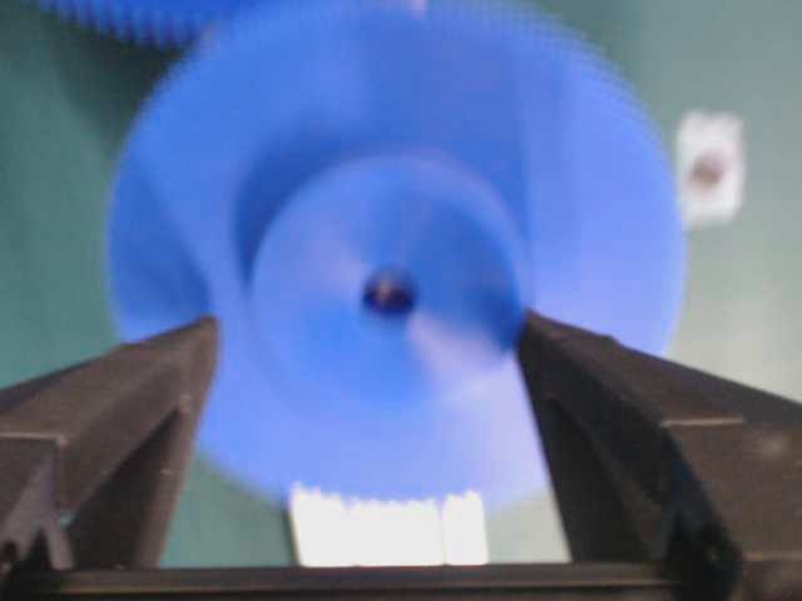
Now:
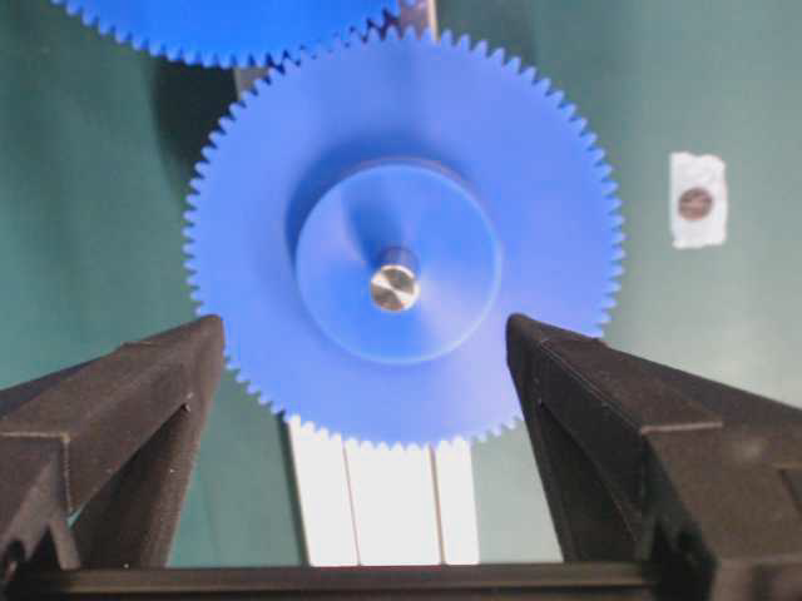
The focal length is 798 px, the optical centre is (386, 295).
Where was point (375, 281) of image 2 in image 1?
moved
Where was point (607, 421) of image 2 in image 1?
on the gripper
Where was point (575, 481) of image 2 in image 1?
on the gripper
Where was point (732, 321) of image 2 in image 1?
[746, 299]
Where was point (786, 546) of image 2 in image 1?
on the gripper
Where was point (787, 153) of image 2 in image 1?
out of view
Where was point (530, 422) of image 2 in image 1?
on the gripper
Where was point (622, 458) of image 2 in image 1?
on the gripper
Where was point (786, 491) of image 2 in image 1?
on the gripper
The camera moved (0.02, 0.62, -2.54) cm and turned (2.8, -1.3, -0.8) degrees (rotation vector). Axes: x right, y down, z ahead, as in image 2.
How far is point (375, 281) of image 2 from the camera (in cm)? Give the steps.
In image 1: it moved, so can't triangulate
Estimated depth ≈ 19.9 cm
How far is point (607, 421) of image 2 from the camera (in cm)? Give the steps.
In image 1: it moves with the camera, so can't triangulate
Estimated depth ≈ 10.4 cm
